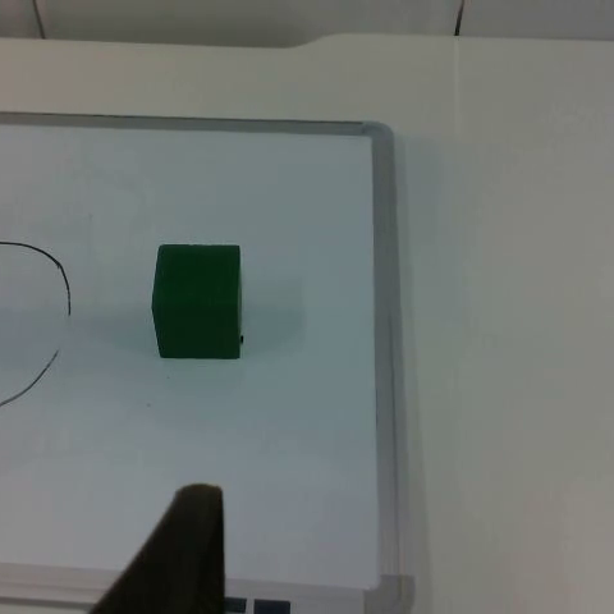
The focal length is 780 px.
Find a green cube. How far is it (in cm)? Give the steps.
Pixel: (196, 294)
Opposite edges: (196, 246), (196, 357)
Apparent size = 357 - 246 = 111 px
Real size ≈ 6.7 cm
Depth = focal length * real size / apparent size = 780 * 6.7 / 111 = 47.1 cm
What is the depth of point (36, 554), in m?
0.396
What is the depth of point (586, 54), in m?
0.678
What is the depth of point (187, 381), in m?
0.461
